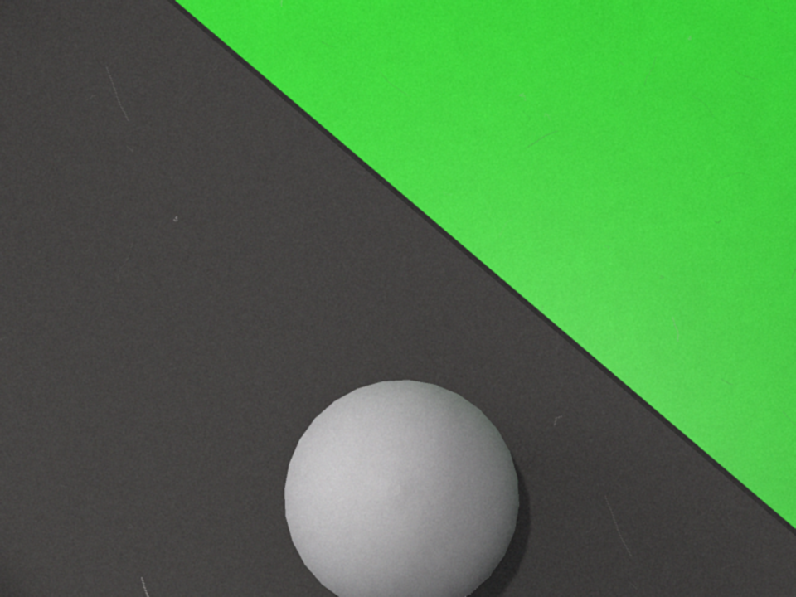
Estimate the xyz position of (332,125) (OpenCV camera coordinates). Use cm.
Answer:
(-4.9, -12.8, 170.0)

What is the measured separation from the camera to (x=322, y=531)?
648 mm

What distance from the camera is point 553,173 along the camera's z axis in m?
1.683

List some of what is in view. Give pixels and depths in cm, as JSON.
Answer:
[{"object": "ball", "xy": [401, 493], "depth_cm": 63.9}]

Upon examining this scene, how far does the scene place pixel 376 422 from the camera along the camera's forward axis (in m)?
0.649

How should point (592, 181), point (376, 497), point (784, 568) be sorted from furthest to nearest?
point (592, 181) → point (784, 568) → point (376, 497)

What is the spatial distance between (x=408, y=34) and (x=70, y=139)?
99.2cm

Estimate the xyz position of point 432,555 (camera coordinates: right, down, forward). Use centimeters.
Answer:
(1.0, 7.2, 64.3)

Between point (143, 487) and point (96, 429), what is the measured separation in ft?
0.078

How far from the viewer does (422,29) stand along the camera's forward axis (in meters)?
1.706

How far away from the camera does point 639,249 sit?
65.78 inches

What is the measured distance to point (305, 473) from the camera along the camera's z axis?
654mm

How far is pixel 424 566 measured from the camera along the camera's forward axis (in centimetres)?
64.4

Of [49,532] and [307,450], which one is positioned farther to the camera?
[49,532]

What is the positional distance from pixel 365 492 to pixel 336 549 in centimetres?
1.9

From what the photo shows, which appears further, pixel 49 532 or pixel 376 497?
pixel 49 532

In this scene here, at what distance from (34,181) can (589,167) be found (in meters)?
0.988

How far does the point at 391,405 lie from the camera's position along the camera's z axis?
25.71 inches
